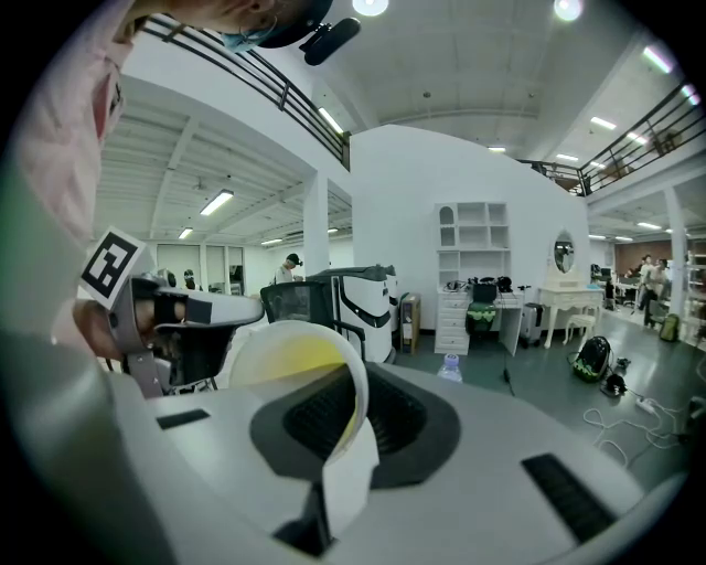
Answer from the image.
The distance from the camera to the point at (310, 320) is 118 cm.
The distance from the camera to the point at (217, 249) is 487 cm.
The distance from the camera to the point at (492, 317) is 141 cm.
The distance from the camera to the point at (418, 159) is 212 cm.
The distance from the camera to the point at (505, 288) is 150 cm.
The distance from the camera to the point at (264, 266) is 553 cm.
